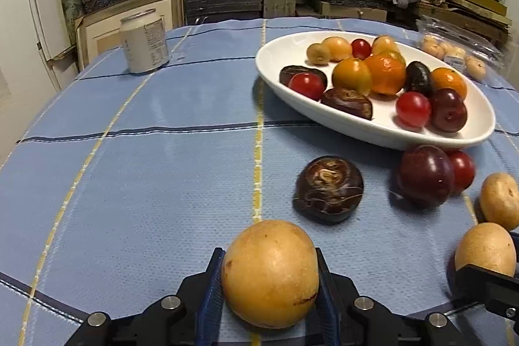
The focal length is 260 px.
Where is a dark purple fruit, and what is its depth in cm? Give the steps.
Position in the image: (330, 185)
Edge pixels: (298, 176), (361, 200)
Span in the image = sqrt((361 - 298)^2 + (200 - 176)^2) = 67 px
Real span: about 3.8 cm
Depth = focal length * real span / span in the image = 260 * 3.8 / 67 = 14.7 cm
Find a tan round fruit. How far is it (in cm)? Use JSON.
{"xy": [270, 281], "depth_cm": 8.5}
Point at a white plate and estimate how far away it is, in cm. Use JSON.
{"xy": [286, 50], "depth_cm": 26.8}
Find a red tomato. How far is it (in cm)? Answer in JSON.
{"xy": [307, 84], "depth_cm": 18.5}
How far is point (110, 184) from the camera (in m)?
0.17
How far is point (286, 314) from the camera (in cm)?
8.6
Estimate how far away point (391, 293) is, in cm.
11.6
